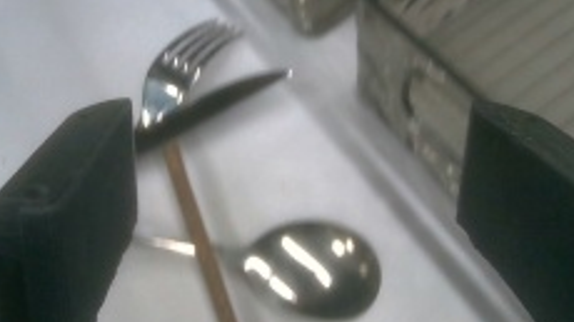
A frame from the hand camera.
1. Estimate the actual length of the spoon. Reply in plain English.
It comes to about 5.6 centimeters.
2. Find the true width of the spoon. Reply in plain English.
About 3.5 centimeters, judging by the image.
